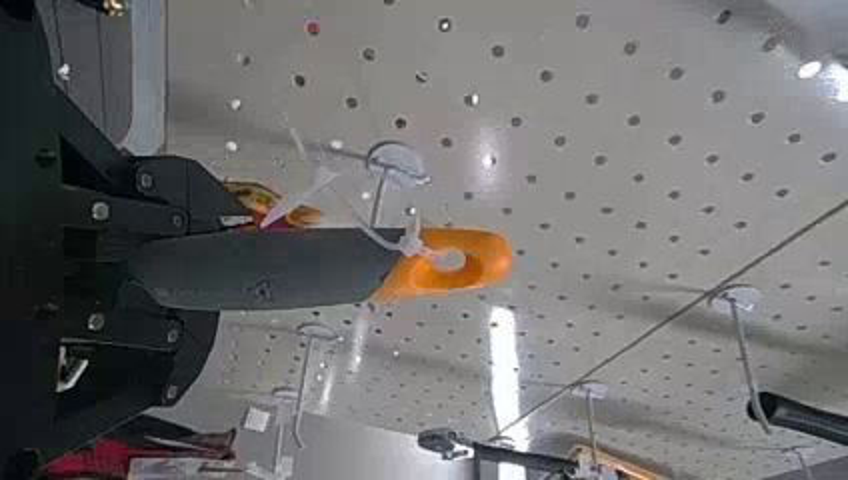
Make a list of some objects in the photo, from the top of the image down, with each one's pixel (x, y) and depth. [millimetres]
white pegboard hook: [399, 167], 264 mm
white pegboard hook: [731, 299], 335 mm
white pegboard hook: [311, 331], 399 mm
white pegboard hook: [591, 391], 452 mm
black tool handle: [779, 411], 297 mm
black tool handle: [487, 453], 362 mm
white pegboard hook: [801, 455], 539 mm

